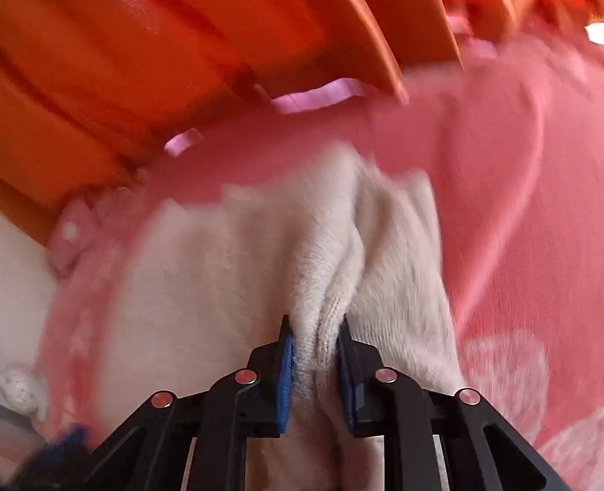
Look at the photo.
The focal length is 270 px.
Input: Checking: how far is the fleece at <311, 269> from my camera right now? Give it in cm.
Output: 11.9 cm
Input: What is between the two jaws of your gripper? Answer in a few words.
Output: A bunched beige cloth
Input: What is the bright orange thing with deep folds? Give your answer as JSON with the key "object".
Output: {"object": "draped fabric"}
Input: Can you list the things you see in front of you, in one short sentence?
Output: I see a beige cloth in my gripper, a pinkish-red fabric with pale patterns under it, and orange draped fabric behind.
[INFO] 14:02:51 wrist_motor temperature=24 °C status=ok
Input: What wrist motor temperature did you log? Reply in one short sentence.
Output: The wrist motor temperature was logged as 24 °C.
